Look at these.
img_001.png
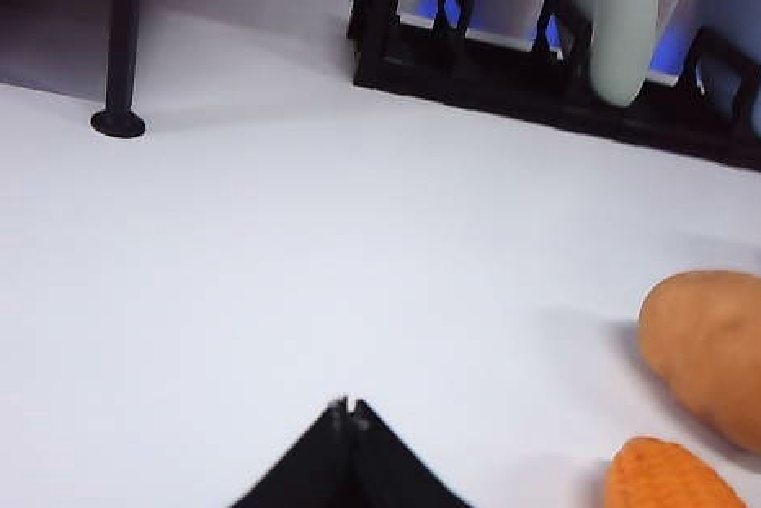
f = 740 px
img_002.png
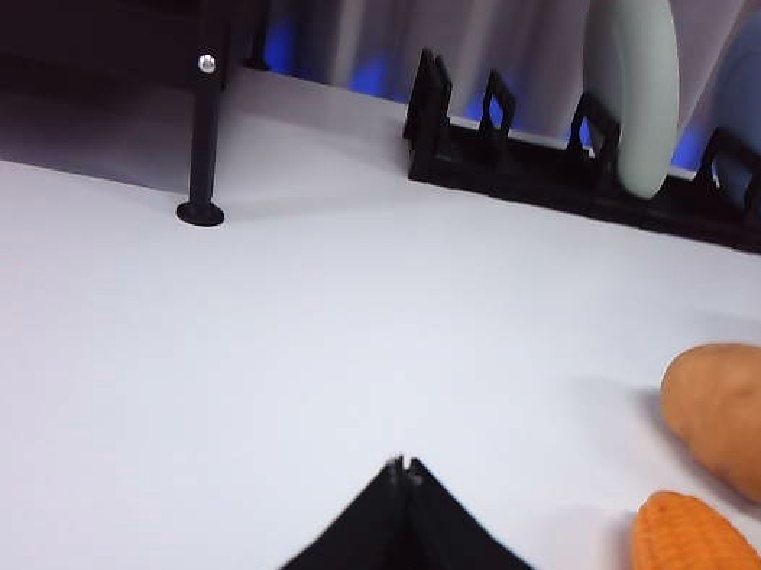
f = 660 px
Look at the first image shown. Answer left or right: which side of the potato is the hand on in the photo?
left
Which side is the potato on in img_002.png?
right
